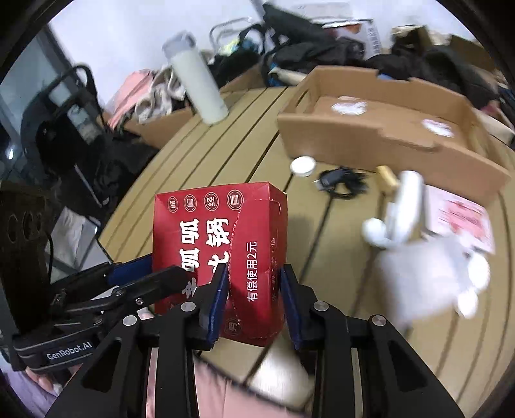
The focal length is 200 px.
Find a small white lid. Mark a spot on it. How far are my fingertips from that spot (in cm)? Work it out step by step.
Where the fingertips would meet: pixel (255, 273), depth: about 12.9 cm
Small white lid: pixel (302, 165), depth: about 23.8 cm
Forward = object depth - fingertip depth = 23.8 - 12.9 = 10.9 cm
Right of the fingertips: about 6.0 cm
Down from the fingertips: about -10.2 cm
Straight-line distance = sqrt(forward^2 + right^2 + down^2) = sqrt(10.9^2 + 6.0^2 + (-10.2)^2) = 16.1 cm
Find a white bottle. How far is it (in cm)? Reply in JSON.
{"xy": [199, 86], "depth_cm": 33.3}
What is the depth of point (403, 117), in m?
0.235
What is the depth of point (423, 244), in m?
0.116
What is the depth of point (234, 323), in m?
0.112
